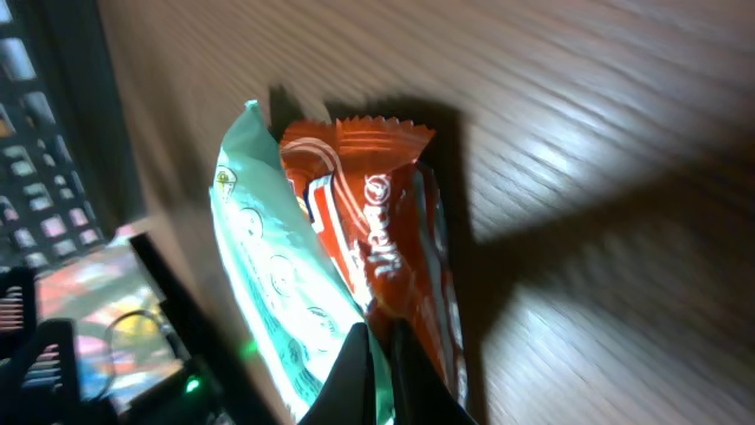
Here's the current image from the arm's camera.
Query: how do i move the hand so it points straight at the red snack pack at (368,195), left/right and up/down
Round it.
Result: 0 centimetres left, then 4 centimetres up.
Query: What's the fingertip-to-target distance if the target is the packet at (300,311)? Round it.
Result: Approx. 3 centimetres.
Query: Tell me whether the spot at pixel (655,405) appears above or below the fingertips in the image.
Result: Below.
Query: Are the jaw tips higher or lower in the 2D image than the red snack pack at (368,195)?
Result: Lower.
